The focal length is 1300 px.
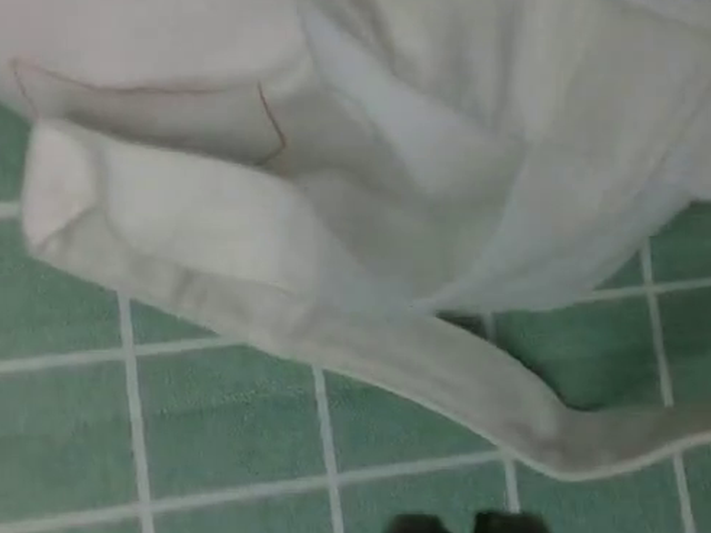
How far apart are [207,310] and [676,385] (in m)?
0.128

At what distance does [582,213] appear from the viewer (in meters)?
0.245

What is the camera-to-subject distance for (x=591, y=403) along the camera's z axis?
348mm

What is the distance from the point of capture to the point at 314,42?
0.744 ft

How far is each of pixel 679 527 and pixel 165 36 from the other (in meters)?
0.186

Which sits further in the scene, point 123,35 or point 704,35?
point 123,35

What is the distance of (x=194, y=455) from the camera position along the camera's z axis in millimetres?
334

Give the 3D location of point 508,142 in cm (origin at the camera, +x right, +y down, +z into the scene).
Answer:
(2.8, -2.2, 23.5)

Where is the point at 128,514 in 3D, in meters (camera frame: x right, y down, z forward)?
(-0.056, 0.062, 0.330)

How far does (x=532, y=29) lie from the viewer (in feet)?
0.729

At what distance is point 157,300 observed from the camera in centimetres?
32.3

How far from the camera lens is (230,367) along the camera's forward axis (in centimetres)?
33.8

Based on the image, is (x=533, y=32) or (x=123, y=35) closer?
(x=533, y=32)

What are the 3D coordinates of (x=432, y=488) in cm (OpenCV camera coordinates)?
(2.0, 5.8, 33.9)

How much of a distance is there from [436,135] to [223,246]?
0.202 ft

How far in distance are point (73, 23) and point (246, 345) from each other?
9.7 centimetres

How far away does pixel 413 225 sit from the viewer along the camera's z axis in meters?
0.276

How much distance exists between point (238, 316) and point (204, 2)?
3.61 inches

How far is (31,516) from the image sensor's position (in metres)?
0.327

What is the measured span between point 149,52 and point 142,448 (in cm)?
10.5
